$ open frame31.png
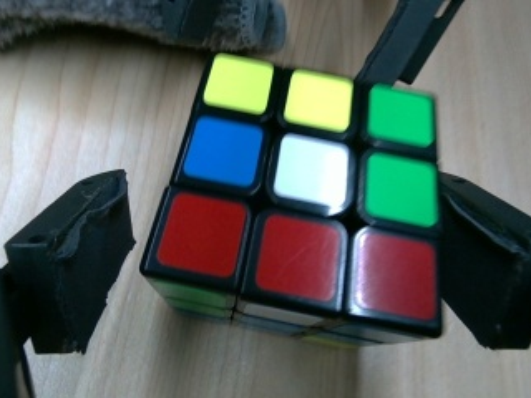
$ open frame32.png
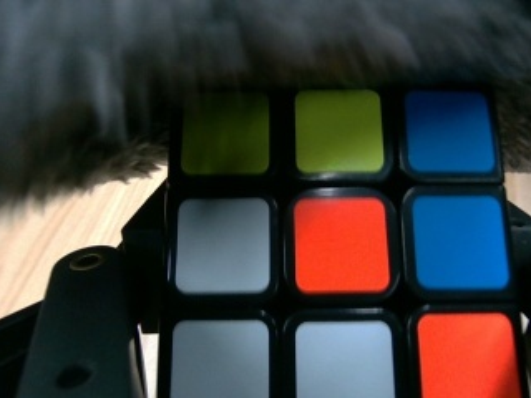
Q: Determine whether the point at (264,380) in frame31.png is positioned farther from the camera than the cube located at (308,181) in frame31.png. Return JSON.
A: {"value": true}
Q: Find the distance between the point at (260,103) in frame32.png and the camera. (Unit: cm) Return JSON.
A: {"value_cm": 6.9}
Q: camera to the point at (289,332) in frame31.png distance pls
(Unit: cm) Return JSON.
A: {"value_cm": 10.2}
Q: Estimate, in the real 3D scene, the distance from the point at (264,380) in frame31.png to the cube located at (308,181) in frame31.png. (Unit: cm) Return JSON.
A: {"value_cm": 7.1}
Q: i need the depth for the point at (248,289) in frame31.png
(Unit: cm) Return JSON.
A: {"value_cm": 6.1}
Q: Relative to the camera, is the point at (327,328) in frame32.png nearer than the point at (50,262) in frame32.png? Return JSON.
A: {"value": true}
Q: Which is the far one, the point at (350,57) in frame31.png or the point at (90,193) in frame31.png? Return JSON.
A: {"value": "point at (350,57) in frame31.png"}
